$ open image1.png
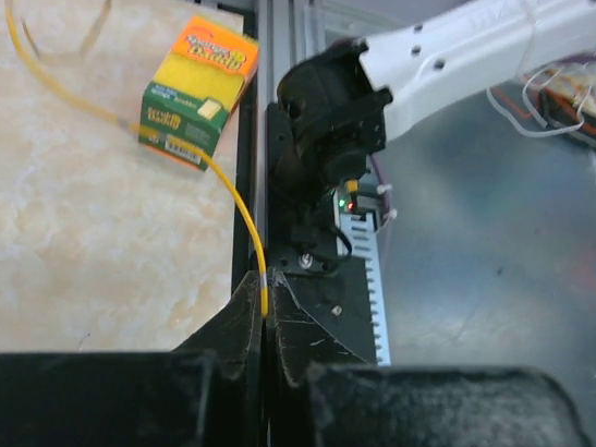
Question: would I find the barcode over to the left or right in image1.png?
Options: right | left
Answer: left

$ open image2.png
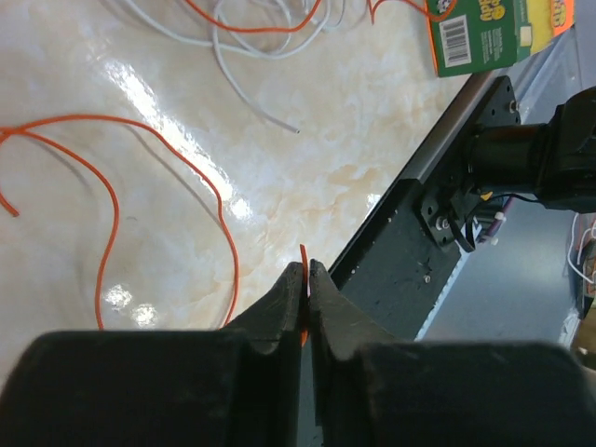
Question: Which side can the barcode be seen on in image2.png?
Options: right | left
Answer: right

